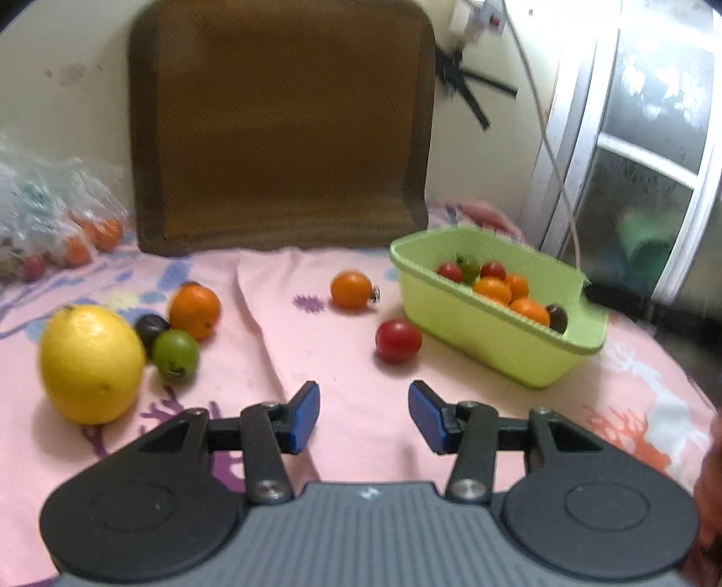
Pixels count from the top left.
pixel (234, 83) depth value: 28.2 cm.
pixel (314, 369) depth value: 19.6 cm.
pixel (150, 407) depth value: 14.4 cm.
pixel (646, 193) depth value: 39.3 cm.
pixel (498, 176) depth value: 52.5 cm.
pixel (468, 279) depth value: 32.7 cm.
